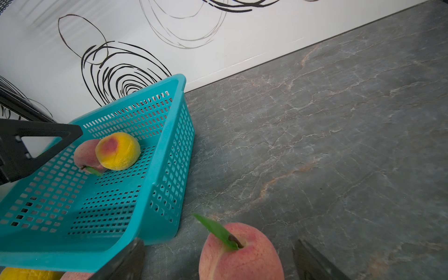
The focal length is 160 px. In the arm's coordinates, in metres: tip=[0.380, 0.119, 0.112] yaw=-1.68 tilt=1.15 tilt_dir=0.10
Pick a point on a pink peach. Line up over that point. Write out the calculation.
Pink peach: pixel (242, 257)
Going straight down, the gripper lands at: (248, 239)
Offset right in the picture ~ -0.002 m
Offset up in the picture ~ -0.011 m
Picture right, in the arm's axes = (cos(yaw), sin(yaw)) = (cos(-1.68), sin(-1.68)) = (-0.109, -0.994)
Picture up, in the arm's axes = (-sin(yaw), cos(yaw)) = (0.994, -0.109)
Move = offset right * picture right + offset up * picture up = -0.002 * (-0.109, -0.994) + (-0.011) * (0.994, -0.109) = (-0.011, 0.003) m
Goal = tip + move = (0.380, 0.119) + (-0.011, 0.003) = (0.369, 0.122) m
Length of the move = sqrt((-0.011)**2 + 0.003**2) = 0.011 m
Lined up to begin with (within 0.02 m)? 0.011 < 0.02, so yes
